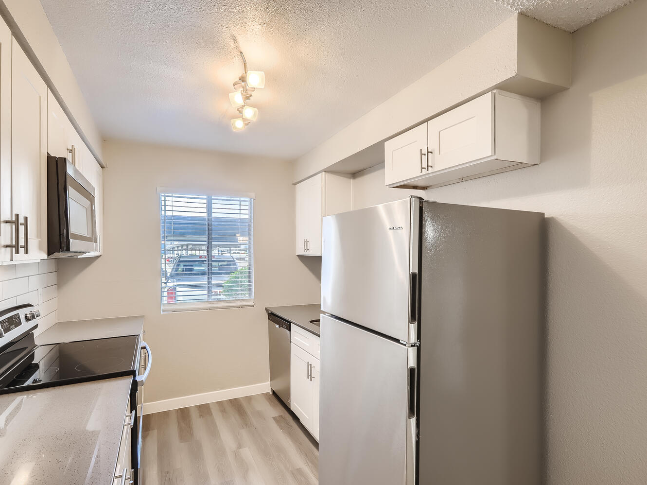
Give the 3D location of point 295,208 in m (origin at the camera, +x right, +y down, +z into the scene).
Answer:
(-0.31, -0.37, 3.80)

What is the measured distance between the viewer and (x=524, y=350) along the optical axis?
162 centimetres

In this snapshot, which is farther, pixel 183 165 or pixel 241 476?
pixel 183 165

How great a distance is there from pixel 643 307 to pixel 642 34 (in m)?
1.04

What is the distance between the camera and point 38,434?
3.54 feet

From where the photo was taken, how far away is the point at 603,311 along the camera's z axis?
4.92ft

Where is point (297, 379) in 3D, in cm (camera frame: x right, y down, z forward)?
(-22, 112, 290)

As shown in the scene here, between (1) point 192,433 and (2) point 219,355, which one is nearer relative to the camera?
(1) point 192,433

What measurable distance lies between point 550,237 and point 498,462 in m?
1.02

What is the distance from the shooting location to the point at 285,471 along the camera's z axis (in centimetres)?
233

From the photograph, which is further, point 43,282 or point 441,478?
point 43,282

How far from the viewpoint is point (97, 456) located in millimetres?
969

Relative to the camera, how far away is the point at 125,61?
1.77 metres

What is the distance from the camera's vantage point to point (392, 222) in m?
1.48

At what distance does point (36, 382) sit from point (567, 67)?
8.74 ft

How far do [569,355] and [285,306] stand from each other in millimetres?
2573

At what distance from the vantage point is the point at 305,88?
2104 millimetres

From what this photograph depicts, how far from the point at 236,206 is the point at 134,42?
2.03 meters

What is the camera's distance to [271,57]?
1.76 meters

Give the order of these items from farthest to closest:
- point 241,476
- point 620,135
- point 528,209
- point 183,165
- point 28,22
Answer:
point 183,165
point 241,476
point 528,209
point 620,135
point 28,22

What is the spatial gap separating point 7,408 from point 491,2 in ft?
7.82

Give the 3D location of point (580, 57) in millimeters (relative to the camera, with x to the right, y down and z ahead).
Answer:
(1116, -807, 1595)

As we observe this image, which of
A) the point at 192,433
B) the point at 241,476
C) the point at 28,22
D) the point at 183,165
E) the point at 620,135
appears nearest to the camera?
the point at 28,22
